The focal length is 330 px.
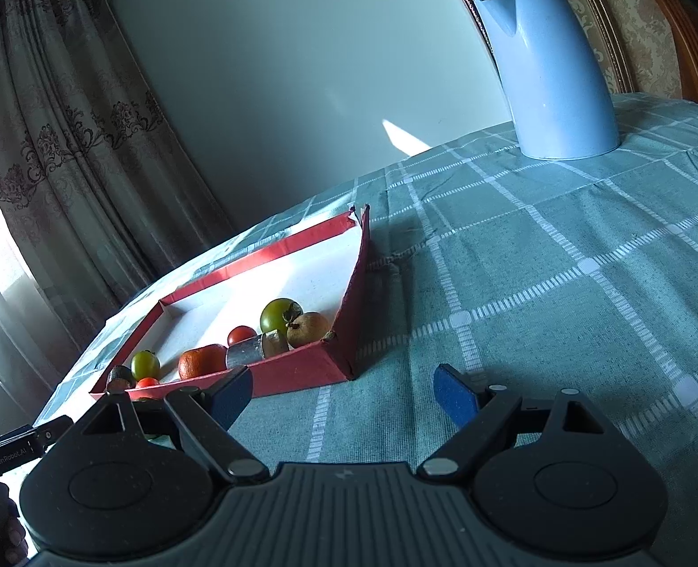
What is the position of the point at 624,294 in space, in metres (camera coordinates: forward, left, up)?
(0.136, -0.150, -0.005)

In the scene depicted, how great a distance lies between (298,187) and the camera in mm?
1203

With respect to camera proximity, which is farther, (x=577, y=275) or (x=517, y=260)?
(x=517, y=260)

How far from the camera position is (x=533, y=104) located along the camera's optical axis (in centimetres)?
29.8

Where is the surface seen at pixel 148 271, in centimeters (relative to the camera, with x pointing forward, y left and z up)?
(102.7, 71.0, 4.6)

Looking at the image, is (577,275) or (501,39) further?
(501,39)

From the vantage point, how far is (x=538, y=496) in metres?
0.042

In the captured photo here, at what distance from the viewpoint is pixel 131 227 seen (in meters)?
0.990

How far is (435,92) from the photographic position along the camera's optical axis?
860 mm

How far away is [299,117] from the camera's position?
1.042 meters

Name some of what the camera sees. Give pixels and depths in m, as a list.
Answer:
- box (303, 372): 0.189 m

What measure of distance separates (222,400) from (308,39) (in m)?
1.134

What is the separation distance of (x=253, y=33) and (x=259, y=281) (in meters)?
1.037

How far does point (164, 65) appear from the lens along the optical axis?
101.6 cm

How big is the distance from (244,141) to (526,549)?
1333 mm

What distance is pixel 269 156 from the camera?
3.801 ft

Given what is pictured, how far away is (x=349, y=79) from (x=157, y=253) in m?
0.884
